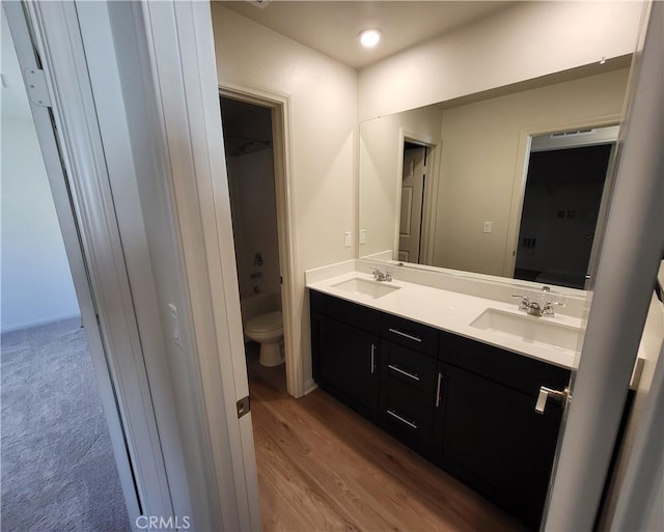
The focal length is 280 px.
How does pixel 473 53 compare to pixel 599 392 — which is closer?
pixel 599 392

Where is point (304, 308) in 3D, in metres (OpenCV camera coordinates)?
(-0.20, 0.32, 2.10)

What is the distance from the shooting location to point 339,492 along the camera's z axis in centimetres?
146

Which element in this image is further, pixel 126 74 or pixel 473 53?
pixel 473 53

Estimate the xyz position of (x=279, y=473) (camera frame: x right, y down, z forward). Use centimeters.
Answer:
(-29, 115, 156)

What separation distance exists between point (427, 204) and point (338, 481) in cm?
176

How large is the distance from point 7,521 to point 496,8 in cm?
338

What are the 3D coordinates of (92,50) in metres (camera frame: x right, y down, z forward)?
(-0.58, -0.52, 0.68)

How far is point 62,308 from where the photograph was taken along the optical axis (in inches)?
138

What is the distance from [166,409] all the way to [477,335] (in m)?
1.26

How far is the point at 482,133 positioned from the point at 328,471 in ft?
6.98

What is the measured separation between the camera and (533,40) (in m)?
1.37

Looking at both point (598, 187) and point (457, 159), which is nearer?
point (598, 187)

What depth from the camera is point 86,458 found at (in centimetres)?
160

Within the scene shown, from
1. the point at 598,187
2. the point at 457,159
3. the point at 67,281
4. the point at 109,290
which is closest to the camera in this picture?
the point at 109,290

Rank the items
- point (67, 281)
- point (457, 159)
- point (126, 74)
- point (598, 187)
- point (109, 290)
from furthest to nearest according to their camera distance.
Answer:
point (67, 281)
point (457, 159)
point (598, 187)
point (109, 290)
point (126, 74)

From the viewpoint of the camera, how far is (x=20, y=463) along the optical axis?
62.0 inches

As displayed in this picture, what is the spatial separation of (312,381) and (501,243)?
1673mm

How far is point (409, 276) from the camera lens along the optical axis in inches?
81.6

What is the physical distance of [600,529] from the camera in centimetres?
39

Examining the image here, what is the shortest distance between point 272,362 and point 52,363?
1.97 metres

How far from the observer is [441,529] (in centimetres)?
129

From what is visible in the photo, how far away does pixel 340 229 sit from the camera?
7.16 ft
